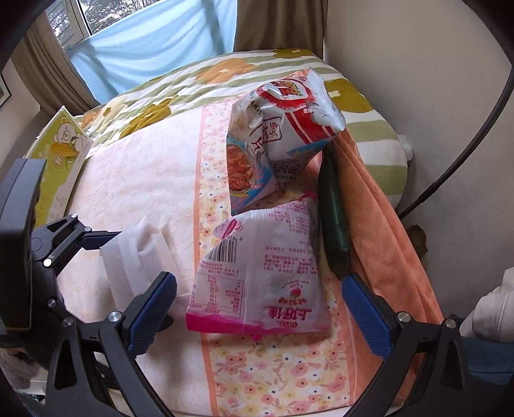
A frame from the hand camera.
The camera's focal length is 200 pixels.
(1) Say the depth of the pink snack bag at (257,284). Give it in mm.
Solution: 107 mm.
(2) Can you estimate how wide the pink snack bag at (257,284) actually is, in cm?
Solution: 7.2 cm.
